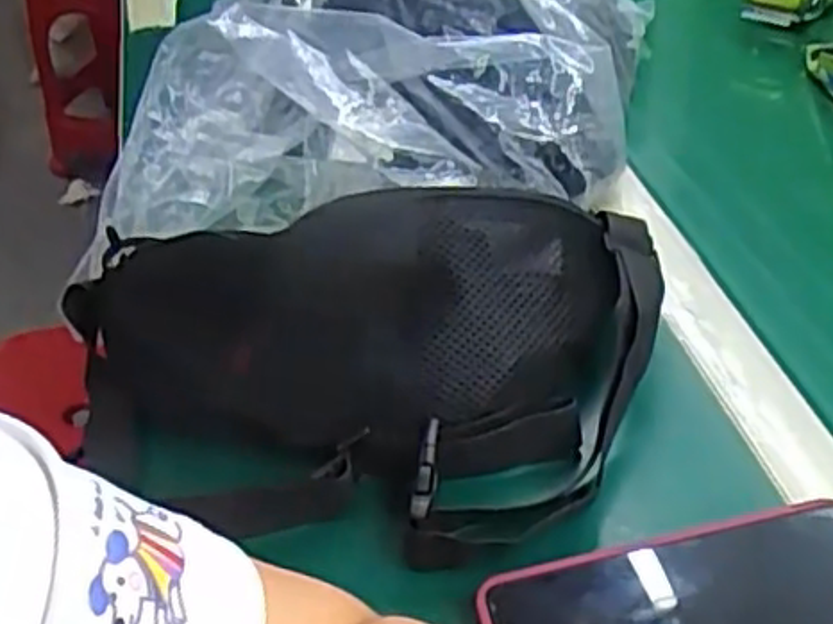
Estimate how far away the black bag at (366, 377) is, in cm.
49.6
